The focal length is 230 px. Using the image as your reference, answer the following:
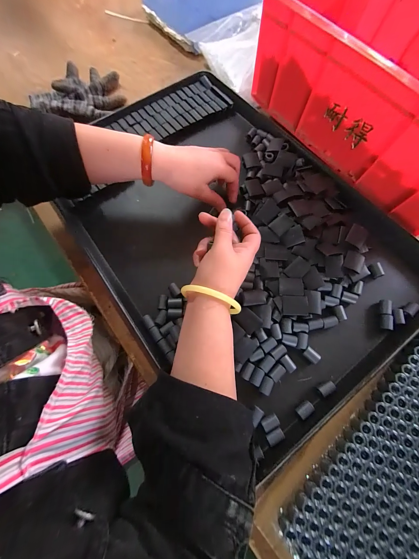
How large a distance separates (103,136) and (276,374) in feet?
1.188

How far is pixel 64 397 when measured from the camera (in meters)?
0.202

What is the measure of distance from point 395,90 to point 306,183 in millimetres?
133

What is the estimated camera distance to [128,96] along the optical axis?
1.607ft

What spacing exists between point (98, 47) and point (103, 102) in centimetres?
24.5

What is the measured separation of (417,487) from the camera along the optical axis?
23.1 cm

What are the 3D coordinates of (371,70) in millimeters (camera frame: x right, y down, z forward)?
(191, -247, 268)

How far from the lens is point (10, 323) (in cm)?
21.3

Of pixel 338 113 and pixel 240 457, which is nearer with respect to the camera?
pixel 240 457

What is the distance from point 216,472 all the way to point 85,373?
0.511 feet

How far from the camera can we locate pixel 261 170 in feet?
1.270

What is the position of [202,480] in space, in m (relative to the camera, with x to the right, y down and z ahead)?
(-0.005, 0.159, 0.179)

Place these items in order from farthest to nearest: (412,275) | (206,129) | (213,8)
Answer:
1. (213,8)
2. (206,129)
3. (412,275)

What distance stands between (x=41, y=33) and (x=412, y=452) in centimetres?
110.4

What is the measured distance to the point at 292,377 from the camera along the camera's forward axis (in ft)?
0.957

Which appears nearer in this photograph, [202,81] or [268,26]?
[268,26]

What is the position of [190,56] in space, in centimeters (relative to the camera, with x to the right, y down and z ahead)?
(-4.4, -52.9, 53.8)

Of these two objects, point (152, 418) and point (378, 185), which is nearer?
point (152, 418)

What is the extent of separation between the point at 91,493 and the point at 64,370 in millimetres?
102

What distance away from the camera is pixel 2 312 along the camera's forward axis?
0.210 meters

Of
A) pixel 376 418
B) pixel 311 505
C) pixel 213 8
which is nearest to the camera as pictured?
pixel 311 505

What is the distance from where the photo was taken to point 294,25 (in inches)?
11.80

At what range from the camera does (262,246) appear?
33.7 cm
